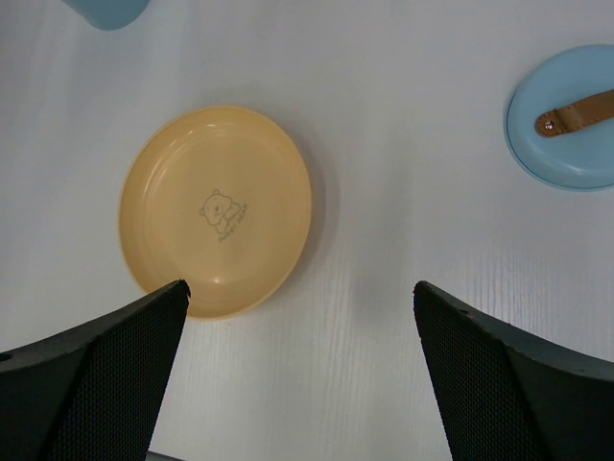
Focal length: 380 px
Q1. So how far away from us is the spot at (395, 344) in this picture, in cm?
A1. Its depth is about 30.8 centimeters.

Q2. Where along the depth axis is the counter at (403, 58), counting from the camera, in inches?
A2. It's roughly 13.1 inches from the lens.

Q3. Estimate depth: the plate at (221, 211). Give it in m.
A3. I'd estimate 0.363 meters.

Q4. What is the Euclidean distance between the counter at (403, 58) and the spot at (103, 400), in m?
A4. Roughly 0.342 meters.

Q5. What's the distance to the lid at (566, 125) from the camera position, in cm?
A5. About 26.2 centimeters.

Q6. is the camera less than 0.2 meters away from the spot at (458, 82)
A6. No

